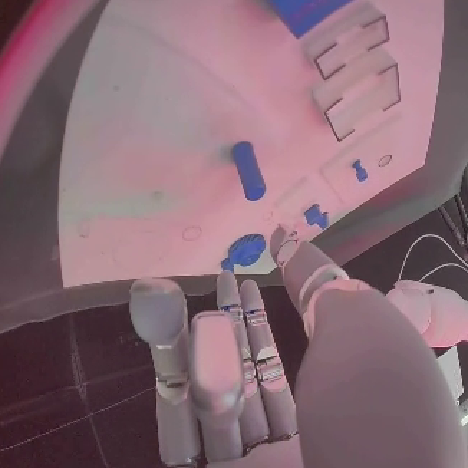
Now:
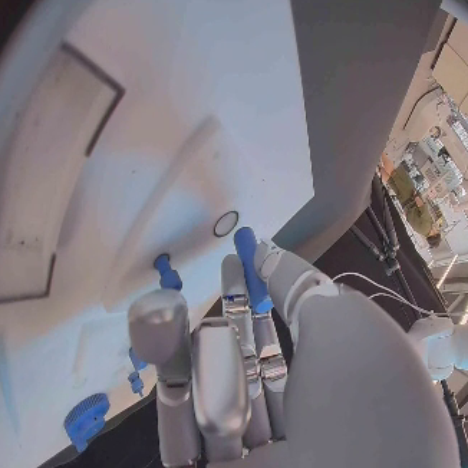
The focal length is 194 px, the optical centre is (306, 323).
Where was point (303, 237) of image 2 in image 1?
[407, 195]
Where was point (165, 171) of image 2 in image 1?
[379, 125]
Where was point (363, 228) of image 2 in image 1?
[450, 212]
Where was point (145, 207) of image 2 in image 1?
[366, 135]
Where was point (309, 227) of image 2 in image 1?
[413, 189]
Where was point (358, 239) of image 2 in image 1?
[444, 219]
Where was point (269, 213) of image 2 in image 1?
[399, 165]
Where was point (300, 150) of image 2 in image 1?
[425, 136]
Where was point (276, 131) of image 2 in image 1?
[418, 125]
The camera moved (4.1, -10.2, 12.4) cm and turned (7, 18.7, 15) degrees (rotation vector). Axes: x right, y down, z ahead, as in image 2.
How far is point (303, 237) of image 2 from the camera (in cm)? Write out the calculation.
Match in image 1: (407, 195)
Lens distortion: too large to triangulate
Depth: about 32.4 cm
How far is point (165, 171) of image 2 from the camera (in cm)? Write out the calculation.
Match in image 1: (379, 125)
Lens distortion: too large to triangulate
Depth: about 6.2 cm
